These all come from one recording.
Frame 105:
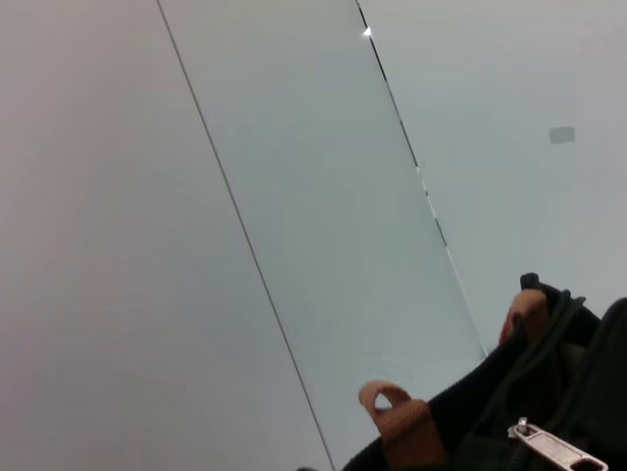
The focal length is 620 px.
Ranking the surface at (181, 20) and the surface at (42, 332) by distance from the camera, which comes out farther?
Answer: surface at (181, 20)
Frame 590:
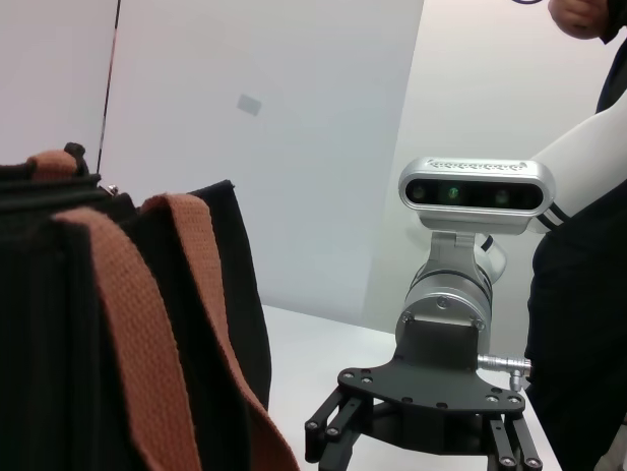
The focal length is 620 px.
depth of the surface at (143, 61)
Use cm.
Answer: 90.0
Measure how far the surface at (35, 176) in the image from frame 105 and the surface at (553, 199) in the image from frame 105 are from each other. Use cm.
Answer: 69.4
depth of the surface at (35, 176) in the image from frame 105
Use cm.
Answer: 45.7
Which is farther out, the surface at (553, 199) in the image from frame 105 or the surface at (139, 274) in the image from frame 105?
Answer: surface at (553, 199) in the image from frame 105
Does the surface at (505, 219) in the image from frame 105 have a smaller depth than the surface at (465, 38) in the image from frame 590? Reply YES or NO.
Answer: YES.
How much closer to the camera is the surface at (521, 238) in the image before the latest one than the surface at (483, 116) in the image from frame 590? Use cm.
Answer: 100.9
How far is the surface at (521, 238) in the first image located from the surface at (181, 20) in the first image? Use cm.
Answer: 57.8
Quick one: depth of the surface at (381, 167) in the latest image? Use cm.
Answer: 88.7
